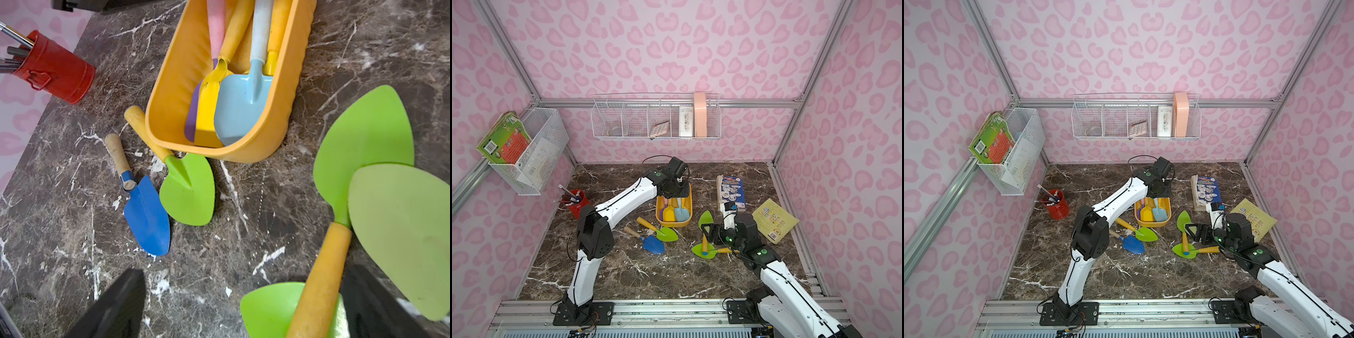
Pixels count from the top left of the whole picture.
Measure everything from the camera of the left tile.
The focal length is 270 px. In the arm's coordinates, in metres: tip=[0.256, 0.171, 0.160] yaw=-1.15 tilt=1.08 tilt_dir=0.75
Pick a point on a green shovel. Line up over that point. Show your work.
Green shovel: at (315, 298)
Spot straight below the gripper: (330, 292)
Offset right in the picture ≈ -0.010 m
Offset up in the picture ≈ -0.003 m
Picture right, in the arm's axes = (cos(yaw), sin(yaw)) = (cos(-1.15), sin(-1.15)) = (0.408, -0.913)
Picture up, in the arm's axes = (-sin(yaw), cos(yaw)) = (0.913, 0.408)
Move = offset right × picture right + offset up × picture up = -0.010 × (0.408, -0.913) + (-0.003) × (0.913, 0.408) = (-0.007, 0.008) m
Goal = tip + move = (0.256, 0.171) + (-0.007, 0.008) = (0.249, 0.179) m
Length of the move = √((-0.007)² + 0.008²) = 0.011 m
Lined up before the move (within 0.02 m)? 0.011 < 0.02, so yes
